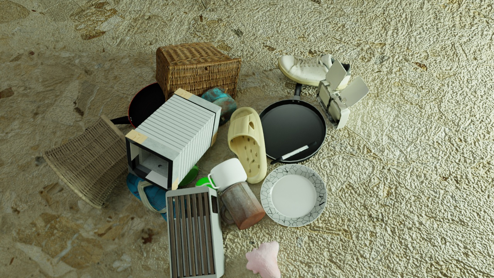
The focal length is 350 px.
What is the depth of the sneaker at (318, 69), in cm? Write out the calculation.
Edges: (278, 63), (350, 75)
True size across the view ~ 23.4 cm
Size in the image = sqrt((350 - 278)**2 + (75 - 63)**2) = 73 px
Depth = focal length * true size / size in the image = 350 * 23.4 / 73 = 112.2 cm
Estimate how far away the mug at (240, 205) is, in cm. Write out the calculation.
Edges: (230, 185), (254, 224)
True size across the view ~ 12.8 cm
Size in the image = sqrt((254 - 230)**2 + (224 - 185)**2) = 46 px
Depth = focal length * true size / size in the image = 350 * 12.8 / 46 = 97.4 cm
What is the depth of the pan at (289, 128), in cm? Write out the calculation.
Edges: (273, 103), (310, 157)
True size across the view ~ 21.1 cm
Size in the image = sqrt((310 - 273)**2 + (157 - 103)**2) = 65 px
Depth = focal length * true size / size in the image = 350 * 21.1 / 65 = 113.6 cm
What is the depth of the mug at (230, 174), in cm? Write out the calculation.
Edges: (209, 181), (243, 167)
True size across the view ~ 10.5 cm
Size in the image = sqrt((243 - 209)**2 + (181 - 167)**2) = 37 px
Depth = focal length * true size / size in the image = 350 * 10.5 / 37 = 99.3 cm
